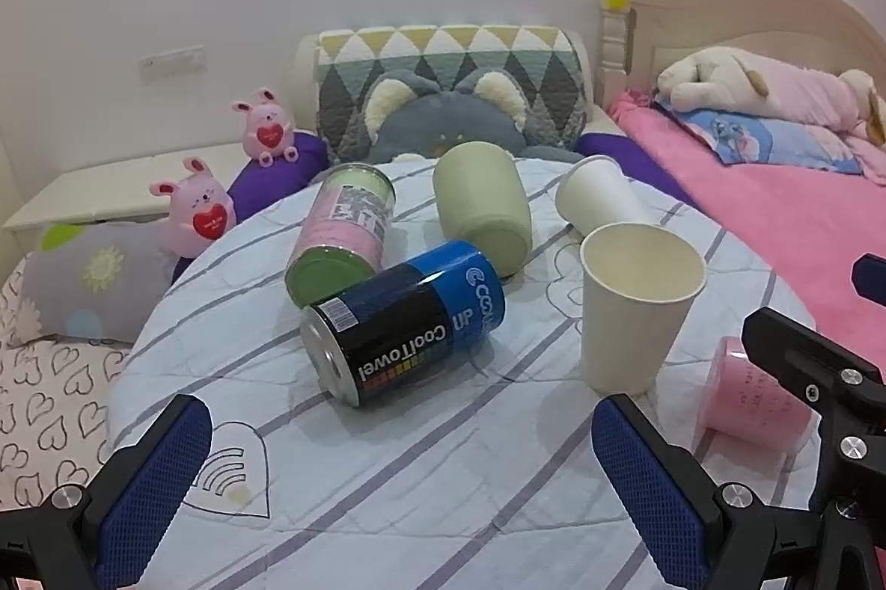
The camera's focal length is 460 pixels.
Question: Would nudging the pink cup at 743,402 leftward in the camera's view give it more room from the green cup at 477,183?
A) yes
B) no
Answer: B) no

Question: If the picture were gradually cropped from its left side, which of the green cup at 477,183 or the white paper cup at 643,277 would survive longer?
A) the white paper cup
B) the green cup
Answer: A) the white paper cup

Question: From the viewpoint of someone looking back toward the camera, is the pink cup at 743,402 on their right or left?
A) right
B) left
Answer: B) left

Question: Scanning this photo from bottom to top, which do you reach first, the white paper cup at 643,277 or the green cup at 477,183?
A) the white paper cup
B) the green cup
Answer: A) the white paper cup

